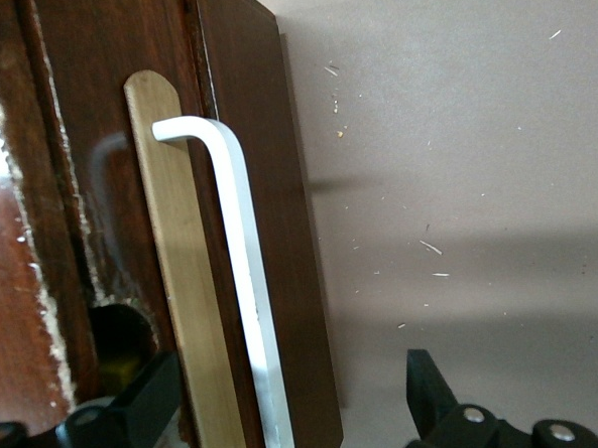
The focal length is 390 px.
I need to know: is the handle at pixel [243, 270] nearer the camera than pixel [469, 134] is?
yes

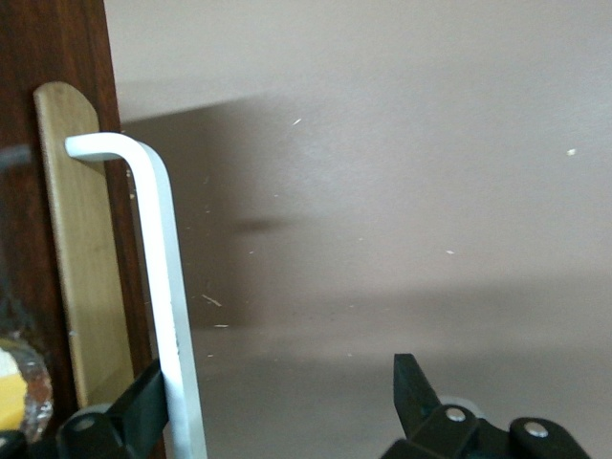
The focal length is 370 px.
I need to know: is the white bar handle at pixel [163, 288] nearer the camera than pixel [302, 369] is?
yes

